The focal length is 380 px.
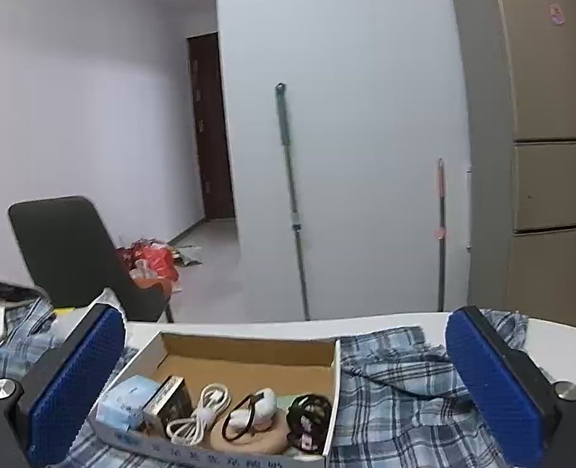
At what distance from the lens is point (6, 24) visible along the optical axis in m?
1.43

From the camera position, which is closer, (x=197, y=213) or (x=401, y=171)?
(x=401, y=171)

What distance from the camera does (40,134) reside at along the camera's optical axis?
6.082ft

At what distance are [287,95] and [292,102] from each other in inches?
1.37

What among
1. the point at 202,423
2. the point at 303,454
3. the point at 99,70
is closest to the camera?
the point at 303,454

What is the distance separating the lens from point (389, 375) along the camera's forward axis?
0.41 meters

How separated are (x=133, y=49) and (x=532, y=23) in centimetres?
307.3

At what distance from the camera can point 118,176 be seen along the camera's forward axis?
2.74m

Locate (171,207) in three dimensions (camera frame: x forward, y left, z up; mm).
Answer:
(3613, 1137, 246)

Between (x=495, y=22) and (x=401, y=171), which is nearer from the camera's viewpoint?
(x=495, y=22)

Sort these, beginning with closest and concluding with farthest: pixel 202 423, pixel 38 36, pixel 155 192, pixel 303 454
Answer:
pixel 303 454
pixel 202 423
pixel 38 36
pixel 155 192

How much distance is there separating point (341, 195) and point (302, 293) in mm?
444

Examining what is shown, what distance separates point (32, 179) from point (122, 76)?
133.4 cm

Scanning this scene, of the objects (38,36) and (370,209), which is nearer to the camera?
(370,209)

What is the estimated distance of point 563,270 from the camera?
3.020ft

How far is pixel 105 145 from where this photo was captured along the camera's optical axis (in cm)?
254.8

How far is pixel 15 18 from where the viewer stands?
4.885ft

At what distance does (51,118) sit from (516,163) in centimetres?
238.2

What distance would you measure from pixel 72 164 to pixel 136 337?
2.08m

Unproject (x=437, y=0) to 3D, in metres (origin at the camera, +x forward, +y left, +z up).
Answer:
(1.186, -0.588, 0.884)

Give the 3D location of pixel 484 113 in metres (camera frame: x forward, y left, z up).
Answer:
(1.085, -0.646, 0.380)

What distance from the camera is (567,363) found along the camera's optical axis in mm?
367

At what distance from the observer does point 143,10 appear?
9.568ft
